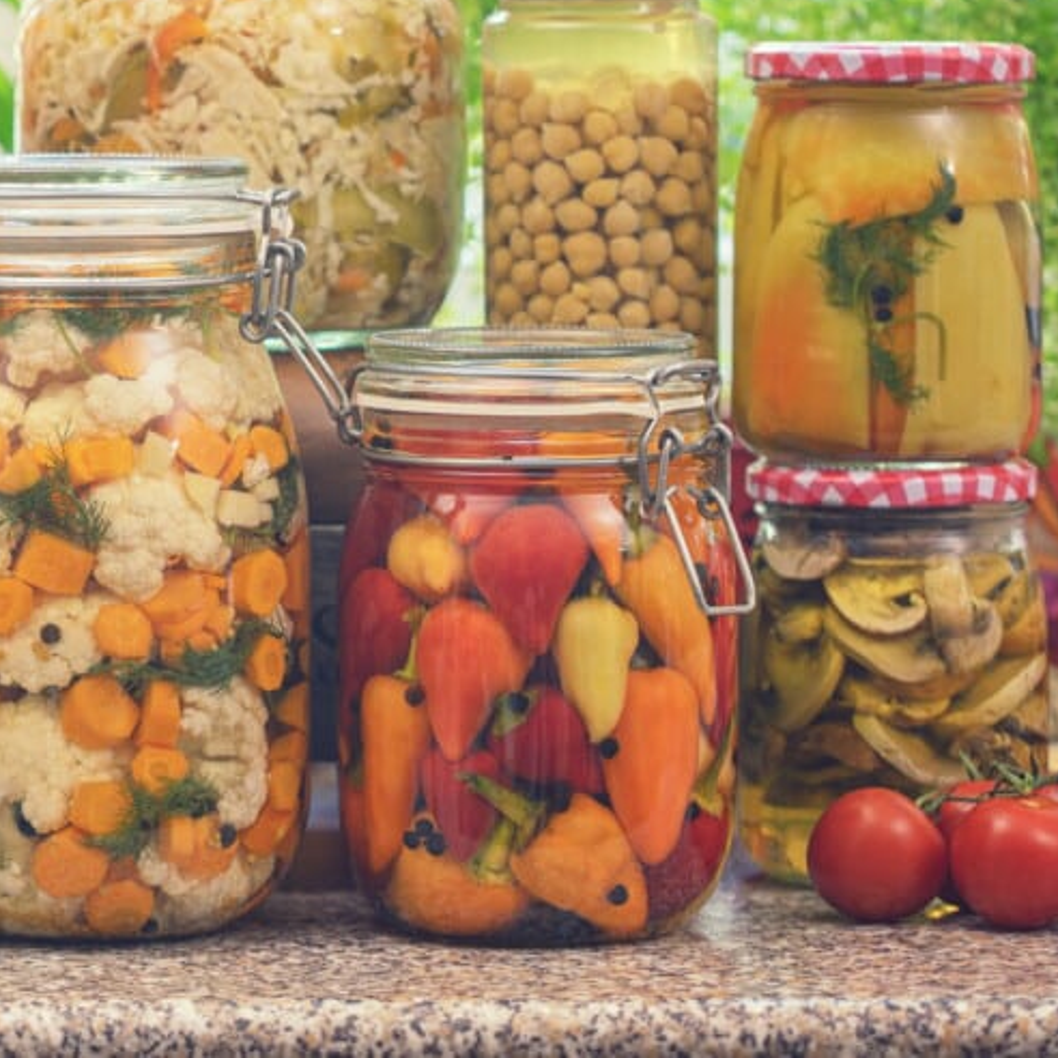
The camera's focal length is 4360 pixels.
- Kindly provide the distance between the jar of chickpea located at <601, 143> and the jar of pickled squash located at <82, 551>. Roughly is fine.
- 23 centimeters
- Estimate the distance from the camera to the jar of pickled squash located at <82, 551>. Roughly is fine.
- 122 centimeters
